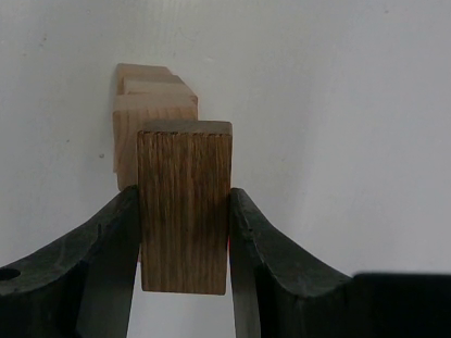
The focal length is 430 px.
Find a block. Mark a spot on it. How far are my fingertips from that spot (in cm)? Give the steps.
Where the fingertips would meet: at (184, 195), depth ≈ 14.9 cm
Block: at (185, 155), depth ≈ 13.0 cm
Forward = object depth - fingertip depth = 13.0 - 14.9 = -1.9 cm
Right of the fingertips ≈ 0.1 cm
Down from the fingertips ≈ -1.4 cm
Distance = √(forward² + right² + down²) = √((-1.9)² + 0.1² + (-1.4)²) = 2.4 cm
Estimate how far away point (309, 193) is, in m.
0.308
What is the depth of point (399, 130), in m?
0.306
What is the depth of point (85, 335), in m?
0.079
